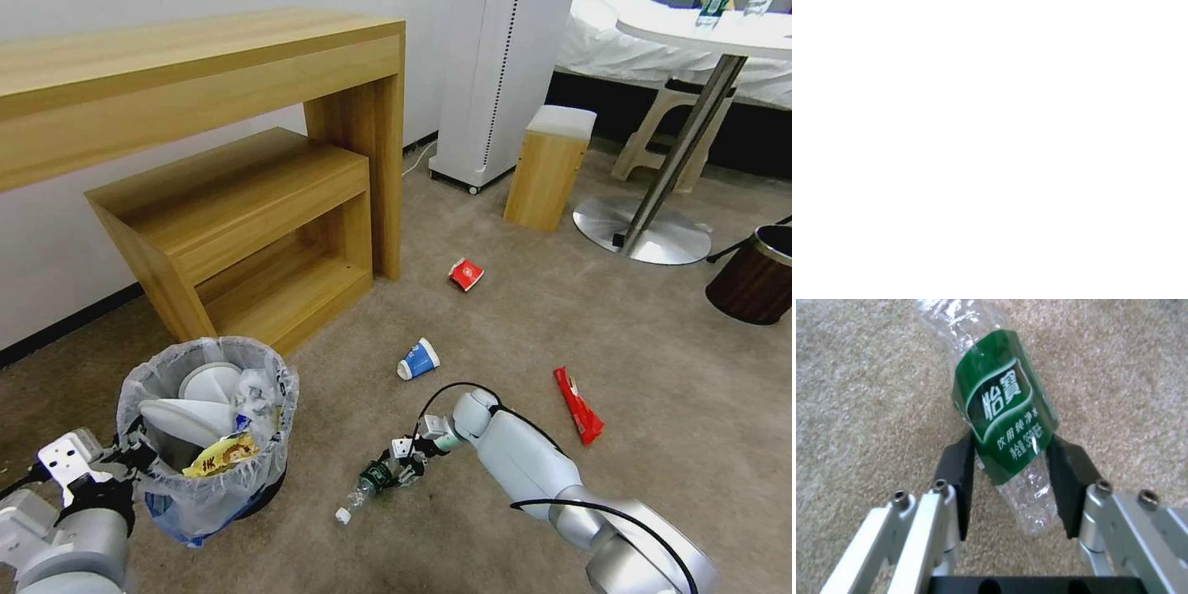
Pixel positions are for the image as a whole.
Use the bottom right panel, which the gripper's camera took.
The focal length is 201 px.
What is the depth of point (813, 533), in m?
0.141
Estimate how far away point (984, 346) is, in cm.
11.2
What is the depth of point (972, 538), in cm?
14.7
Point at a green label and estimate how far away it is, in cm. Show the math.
Position in the image: (1004, 422)
Opposite edges: (970, 421), (1041, 386)
Span in pixels = sqrt((1041 - 970)^2 + (421 - 386)^2) = 79 px
True span: about 4.5 cm
Distance from the camera = focal length * true span / span in pixels = 201 * 4.5 / 79 = 11.4 cm
